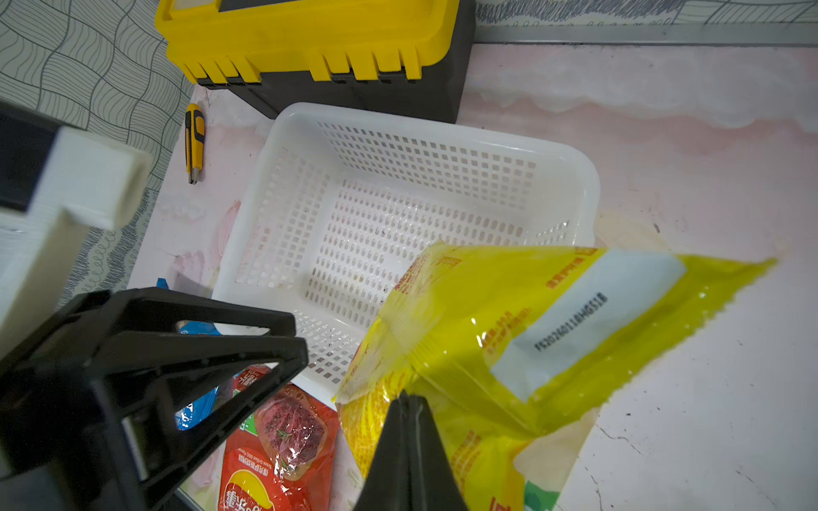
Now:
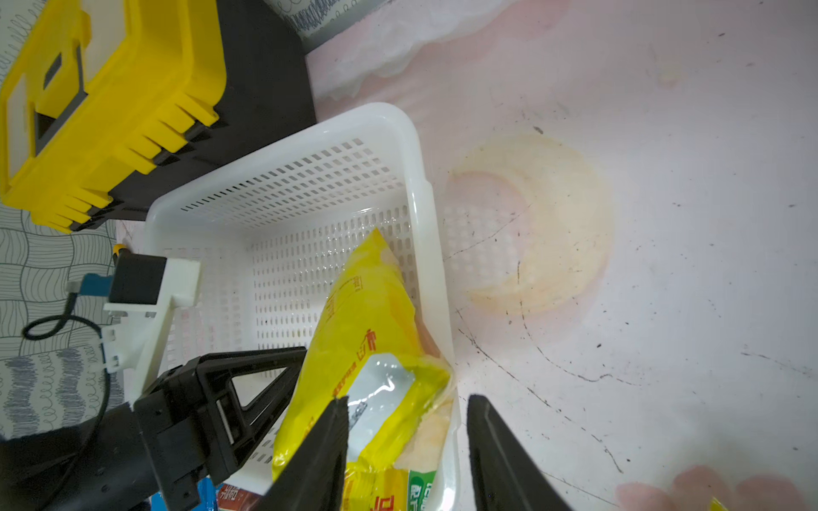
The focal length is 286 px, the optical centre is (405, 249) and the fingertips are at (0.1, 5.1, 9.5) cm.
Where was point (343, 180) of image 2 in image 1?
[482, 180]
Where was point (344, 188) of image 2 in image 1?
[474, 185]
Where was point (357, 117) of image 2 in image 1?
[549, 149]
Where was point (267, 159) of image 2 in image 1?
[440, 134]
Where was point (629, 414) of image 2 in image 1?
[628, 474]
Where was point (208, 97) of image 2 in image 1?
[426, 57]
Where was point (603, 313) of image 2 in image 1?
[643, 392]
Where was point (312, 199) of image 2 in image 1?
[437, 178]
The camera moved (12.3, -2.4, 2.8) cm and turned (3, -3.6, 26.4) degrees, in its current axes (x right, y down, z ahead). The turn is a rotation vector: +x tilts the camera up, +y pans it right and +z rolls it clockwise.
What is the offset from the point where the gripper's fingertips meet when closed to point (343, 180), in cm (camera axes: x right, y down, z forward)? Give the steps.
Match in image 1: (482, 180)
Lens distortion: small
With the camera's turn undone = (482, 180) rotated by (-3, 3.6, -26.4) degrees = (464, 163)
Parallax in x = 464 - 343 = 121 px
Pixels from centre = 464 - 405 = 59 px
Depth = (focal length * move right - pixels from centre * move ahead) / parallax = (286 * 12.3 - 59 * 2.8) / 121 = (3517.8 - 165.2) / 121 = 3352.6 / 121 = 27.7 cm
Right of the camera ~ -6.0 cm
Down from the camera ~ -6.3 cm
From the fingertips = (right, down, depth) - fingertips = (-6.0, -6.3, 27.7) - (0.1, 5.1, 9.5) = (-6.1, -11.4, 18.2) cm
Between the fingers? no
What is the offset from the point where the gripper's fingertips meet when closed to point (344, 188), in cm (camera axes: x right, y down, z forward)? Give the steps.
Match in image 1: (474, 185)
Lens distortion: small
With the camera's turn undone = (474, 185) rotated by (-3, 3.6, -26.4) degrees = (459, 171)
Parallax in x = 459 - 344 = 115 px
Pixels from centre = 459 - 405 = 54 px
Depth = (focal length * move right - pixels from centre * move ahead) / parallax = (286 * 12.3 - 54 * 2.8) / 115 = (3517.8 - 151.2) / 115 = 3366.6 / 115 = 29.3 cm
Right of the camera ~ -6.2 cm
Down from the camera ~ -5.9 cm
From the fingertips = (right, down, depth) - fingertips = (-6.2, -5.9, 29.3) - (0.1, 5.1, 9.5) = (-6.3, -11.0, 19.8) cm
Between the fingers? no
